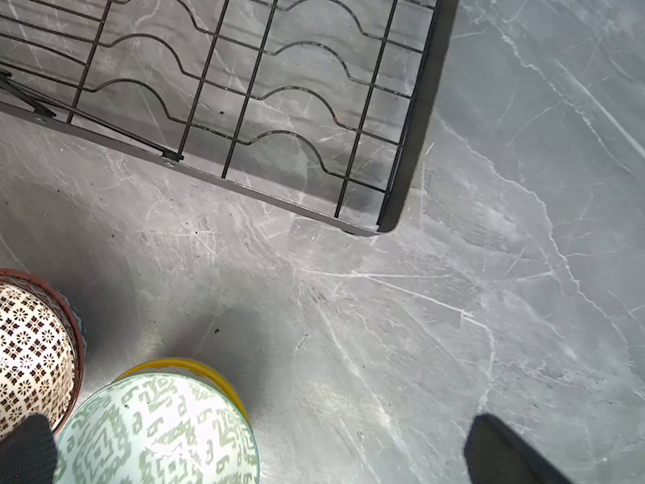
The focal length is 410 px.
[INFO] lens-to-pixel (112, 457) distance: 24.9 cm
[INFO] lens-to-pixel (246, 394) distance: 32.4 cm
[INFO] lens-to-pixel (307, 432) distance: 32.9 cm
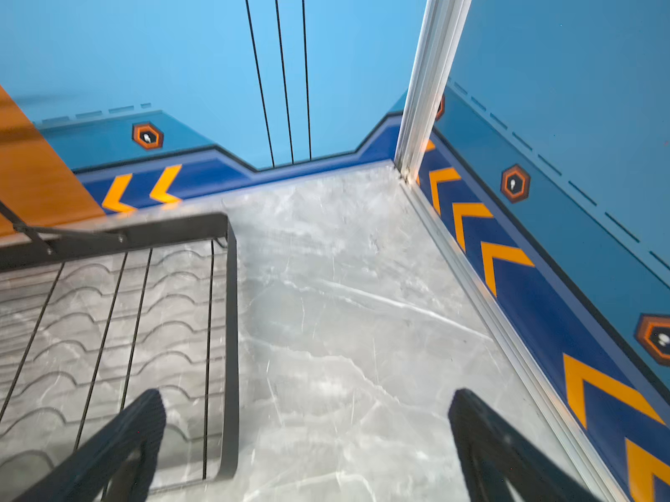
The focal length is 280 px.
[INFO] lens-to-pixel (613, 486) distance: 32.6 cm
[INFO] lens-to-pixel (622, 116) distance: 26.0 cm
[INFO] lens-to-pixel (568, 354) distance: 35.8 cm
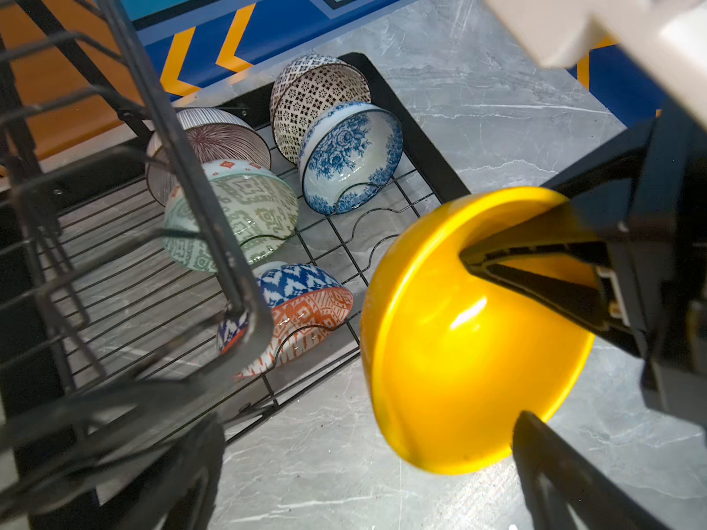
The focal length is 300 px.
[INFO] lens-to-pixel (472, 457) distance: 13.1 cm
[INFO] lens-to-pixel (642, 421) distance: 29.4 cm
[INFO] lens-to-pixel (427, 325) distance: 15.3 cm
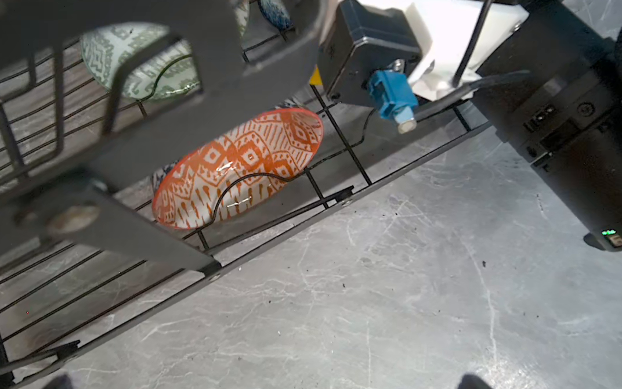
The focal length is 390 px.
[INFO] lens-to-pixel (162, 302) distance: 27.0 cm
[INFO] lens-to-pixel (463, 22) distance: 17.2 cm
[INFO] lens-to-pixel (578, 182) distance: 19.8 cm
